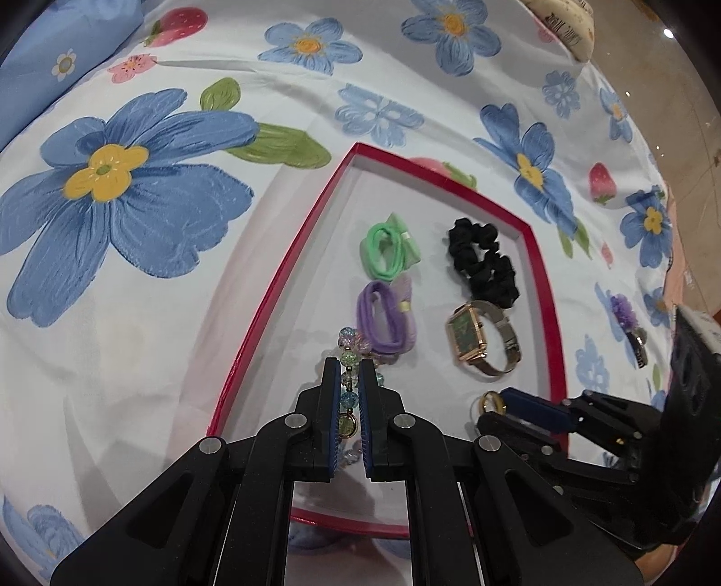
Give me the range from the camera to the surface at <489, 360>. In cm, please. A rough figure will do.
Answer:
The depth is 18 centimeters.
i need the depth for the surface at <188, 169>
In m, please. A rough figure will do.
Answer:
0.17 meters, roughly.
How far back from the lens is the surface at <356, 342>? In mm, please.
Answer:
That's 155 millimeters.
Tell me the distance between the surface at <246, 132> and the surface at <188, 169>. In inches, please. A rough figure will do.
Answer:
Around 3 inches, point to point.
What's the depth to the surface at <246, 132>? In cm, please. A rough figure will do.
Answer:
Somewhere near 22 centimeters.
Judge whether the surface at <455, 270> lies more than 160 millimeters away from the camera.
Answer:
yep
